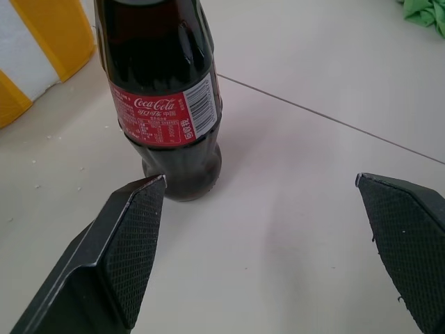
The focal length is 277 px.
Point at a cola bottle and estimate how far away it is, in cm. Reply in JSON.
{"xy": [164, 90], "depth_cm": 11.2}
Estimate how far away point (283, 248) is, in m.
0.191
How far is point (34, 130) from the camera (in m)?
0.245
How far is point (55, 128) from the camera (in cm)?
24.7
